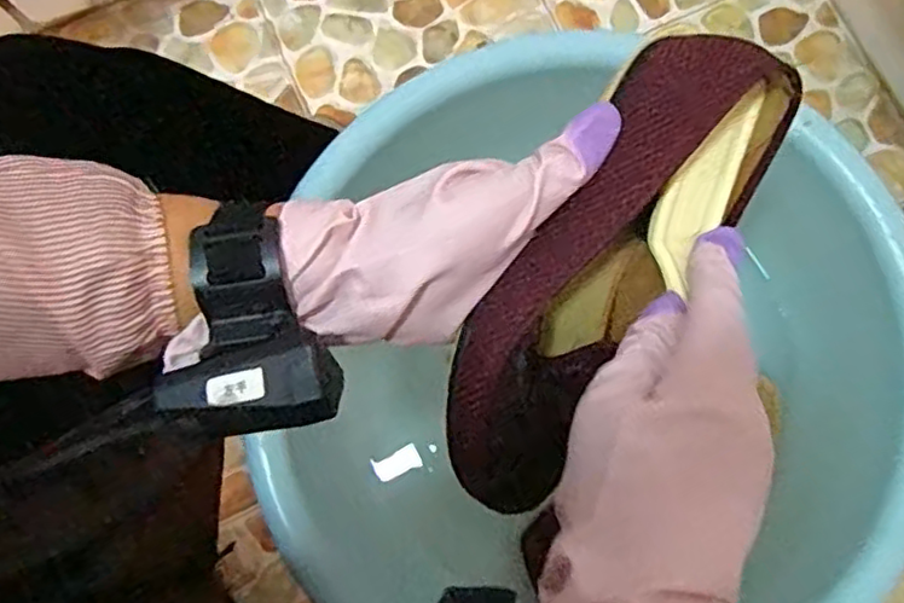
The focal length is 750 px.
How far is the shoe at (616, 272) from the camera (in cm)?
34.1
